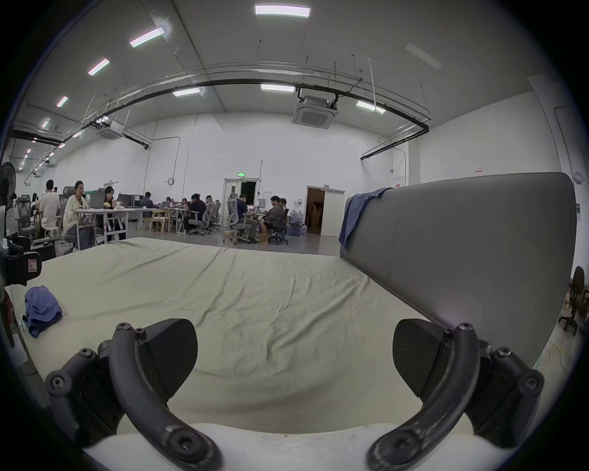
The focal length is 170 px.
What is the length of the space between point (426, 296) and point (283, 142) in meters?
7.715

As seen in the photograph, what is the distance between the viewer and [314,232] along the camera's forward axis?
24.890 feet

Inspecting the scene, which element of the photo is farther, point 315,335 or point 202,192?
point 202,192

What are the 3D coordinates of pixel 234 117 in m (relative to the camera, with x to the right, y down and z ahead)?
(-2.717, -5.334, 6.437)

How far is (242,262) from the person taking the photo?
102.3 cm

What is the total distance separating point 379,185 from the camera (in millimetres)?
7517

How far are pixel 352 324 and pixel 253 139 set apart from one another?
25.874ft

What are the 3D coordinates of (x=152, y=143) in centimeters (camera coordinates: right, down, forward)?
(-711.2, -459.9, 600.5)

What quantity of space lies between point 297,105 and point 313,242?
3.967 m

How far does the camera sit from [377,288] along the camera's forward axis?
77.3 cm

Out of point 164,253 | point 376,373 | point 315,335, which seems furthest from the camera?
point 164,253

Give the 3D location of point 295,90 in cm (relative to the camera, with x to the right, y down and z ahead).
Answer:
(3.6, -519.0, 481.7)

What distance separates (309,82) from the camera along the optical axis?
13.179 feet

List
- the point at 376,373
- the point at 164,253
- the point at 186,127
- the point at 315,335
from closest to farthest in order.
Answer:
the point at 376,373 → the point at 315,335 → the point at 164,253 → the point at 186,127

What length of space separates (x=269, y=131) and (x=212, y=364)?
8.116 meters

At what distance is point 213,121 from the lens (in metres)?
6.327

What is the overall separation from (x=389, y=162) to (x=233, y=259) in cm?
899.8

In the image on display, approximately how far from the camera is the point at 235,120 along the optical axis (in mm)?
6465

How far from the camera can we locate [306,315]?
0.523 meters

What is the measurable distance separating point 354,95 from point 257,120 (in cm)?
509.4

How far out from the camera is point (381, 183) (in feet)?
24.643

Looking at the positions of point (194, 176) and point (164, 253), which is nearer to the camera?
point (164, 253)

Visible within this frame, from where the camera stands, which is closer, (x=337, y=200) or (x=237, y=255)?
(x=237, y=255)
